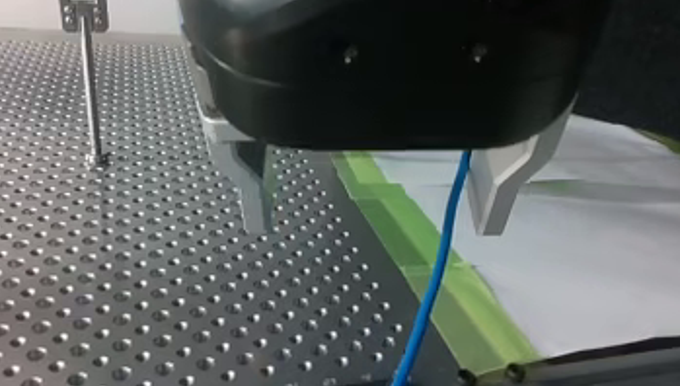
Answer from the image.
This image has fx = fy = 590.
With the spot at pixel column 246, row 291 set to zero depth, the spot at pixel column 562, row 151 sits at 300 millimetres.
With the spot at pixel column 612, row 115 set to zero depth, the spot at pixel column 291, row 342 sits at -435 millimetres.
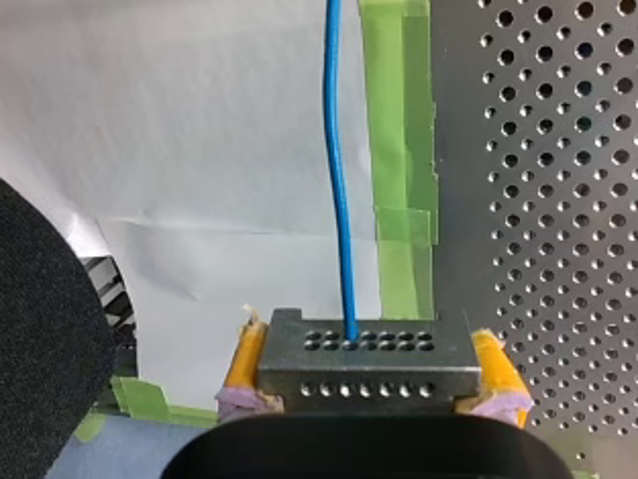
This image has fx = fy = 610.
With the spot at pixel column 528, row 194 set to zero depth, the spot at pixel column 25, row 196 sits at 187 millimetres.
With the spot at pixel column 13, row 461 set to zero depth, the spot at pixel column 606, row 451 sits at -77 millimetres.
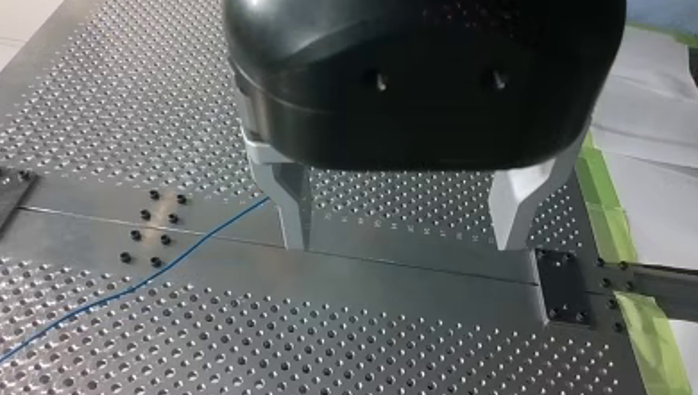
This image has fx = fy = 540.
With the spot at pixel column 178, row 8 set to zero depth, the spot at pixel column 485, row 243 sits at -258 millimetres.
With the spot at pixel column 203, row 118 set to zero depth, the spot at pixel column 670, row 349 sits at -151 millimetres.
